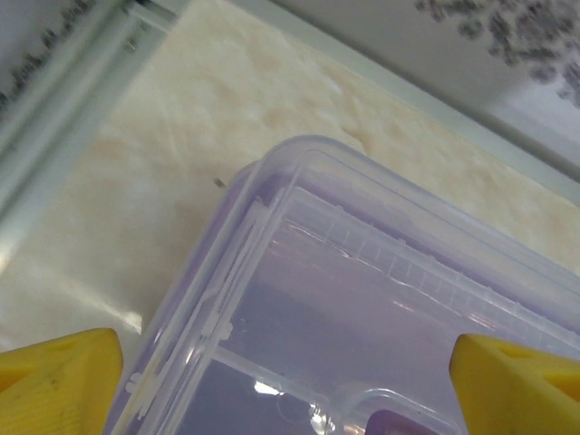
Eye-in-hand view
**Point (161, 119) is how far from the camera? Round it.**
22 cm.

**Looking at this photo, what's the depth of point (221, 295)? Round it.**
21 cm.

**What's the distance to point (368, 55) from the camera position? Round it.**
28 cm.

**Range to point (117, 70)? Round it.**
23 cm.

**How far away does point (497, 245) sit from the point where this was shot? Round it.**
26 cm.

**Checking: how far is point (411, 231) from my camera right now? Round it.**
24 cm.

